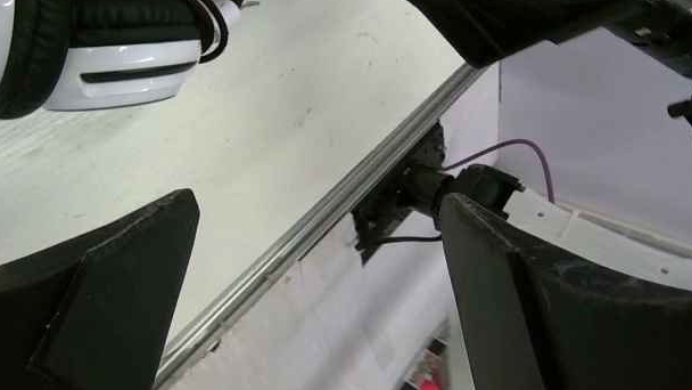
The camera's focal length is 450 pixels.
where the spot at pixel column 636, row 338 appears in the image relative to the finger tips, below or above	Below
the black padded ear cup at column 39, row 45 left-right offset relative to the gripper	Left by 10.8 centimetres
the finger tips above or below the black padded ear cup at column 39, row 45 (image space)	Below
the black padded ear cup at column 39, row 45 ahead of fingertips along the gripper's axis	5.7 centimetres
